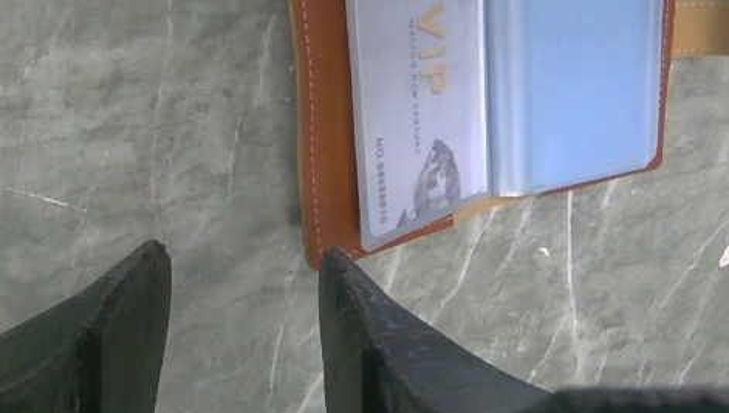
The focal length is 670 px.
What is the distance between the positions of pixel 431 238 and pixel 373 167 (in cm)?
5.7

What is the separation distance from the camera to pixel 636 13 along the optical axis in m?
0.237

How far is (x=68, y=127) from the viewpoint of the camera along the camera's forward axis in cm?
17.0

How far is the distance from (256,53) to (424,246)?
90mm

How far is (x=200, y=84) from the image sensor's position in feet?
0.604

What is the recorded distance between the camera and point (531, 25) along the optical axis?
21.8 centimetres

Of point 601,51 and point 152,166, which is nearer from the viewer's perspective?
point 152,166

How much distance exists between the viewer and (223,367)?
210 millimetres

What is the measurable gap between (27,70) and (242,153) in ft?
0.210

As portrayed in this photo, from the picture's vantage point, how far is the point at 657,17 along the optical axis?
243 mm

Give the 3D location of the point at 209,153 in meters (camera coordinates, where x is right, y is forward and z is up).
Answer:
(-0.045, 0.190, 0.015)

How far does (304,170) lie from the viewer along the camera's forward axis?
179 millimetres

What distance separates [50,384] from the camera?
0.069 m

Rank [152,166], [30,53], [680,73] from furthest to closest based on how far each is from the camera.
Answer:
[680,73] → [152,166] → [30,53]

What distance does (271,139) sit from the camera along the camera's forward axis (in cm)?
19.9

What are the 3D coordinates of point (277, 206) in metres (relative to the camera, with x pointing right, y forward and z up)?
(-0.027, 0.205, 0.000)

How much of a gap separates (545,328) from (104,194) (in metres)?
0.177

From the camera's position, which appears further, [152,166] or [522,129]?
[522,129]

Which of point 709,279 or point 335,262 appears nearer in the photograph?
point 335,262

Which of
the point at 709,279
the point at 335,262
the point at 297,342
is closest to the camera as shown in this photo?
the point at 335,262

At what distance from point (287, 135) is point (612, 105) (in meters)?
0.115

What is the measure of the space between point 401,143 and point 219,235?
61 mm

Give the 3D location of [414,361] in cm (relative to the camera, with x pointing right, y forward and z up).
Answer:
(0.6, 8.5, -1.9)
